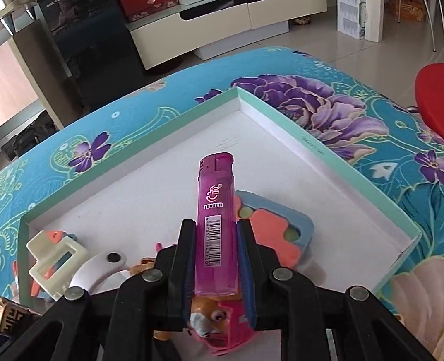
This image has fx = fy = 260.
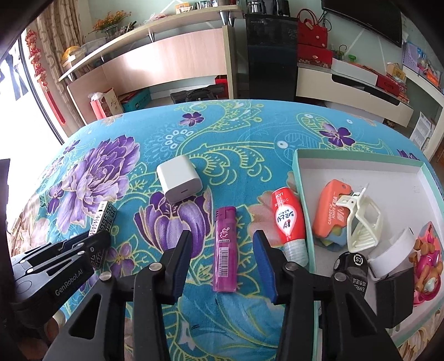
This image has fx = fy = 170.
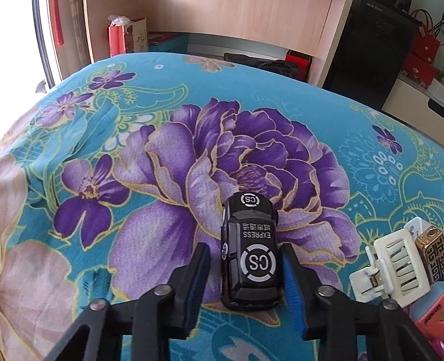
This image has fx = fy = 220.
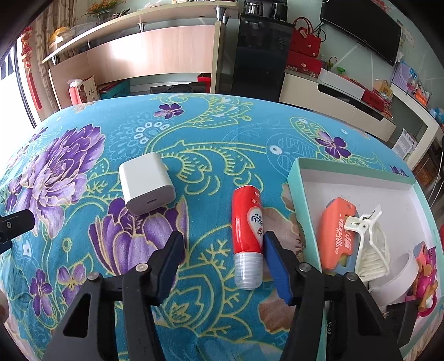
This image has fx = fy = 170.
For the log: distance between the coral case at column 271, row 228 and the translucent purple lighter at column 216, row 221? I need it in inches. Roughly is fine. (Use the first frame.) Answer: It comes to 2in.
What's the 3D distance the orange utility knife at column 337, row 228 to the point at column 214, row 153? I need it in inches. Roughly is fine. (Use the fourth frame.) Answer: 5in
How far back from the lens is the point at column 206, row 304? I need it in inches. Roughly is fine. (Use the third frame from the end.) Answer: Maybe 5in.
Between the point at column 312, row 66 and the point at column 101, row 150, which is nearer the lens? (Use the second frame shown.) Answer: The closer one is the point at column 101, row 150.
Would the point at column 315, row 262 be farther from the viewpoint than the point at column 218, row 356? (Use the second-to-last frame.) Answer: Yep.
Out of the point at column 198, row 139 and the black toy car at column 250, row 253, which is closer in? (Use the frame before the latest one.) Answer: That would be the black toy car at column 250, row 253.
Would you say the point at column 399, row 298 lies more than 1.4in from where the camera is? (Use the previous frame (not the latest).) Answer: Yep.
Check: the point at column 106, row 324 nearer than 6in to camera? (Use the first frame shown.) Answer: Yep.
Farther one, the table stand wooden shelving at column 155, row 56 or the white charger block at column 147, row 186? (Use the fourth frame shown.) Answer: The table stand wooden shelving, I'd say.
